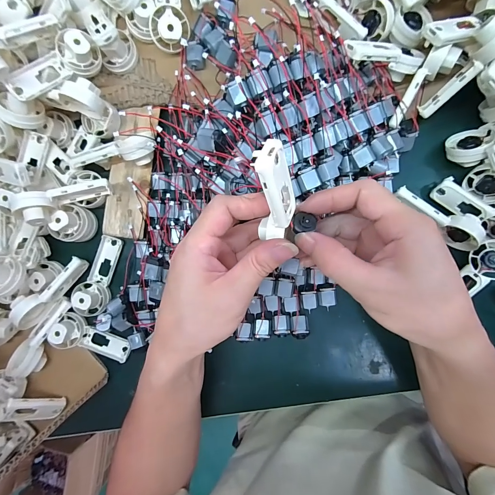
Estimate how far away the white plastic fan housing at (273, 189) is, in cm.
18.2
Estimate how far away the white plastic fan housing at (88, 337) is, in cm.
32.6
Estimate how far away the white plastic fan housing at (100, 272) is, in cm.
32.8
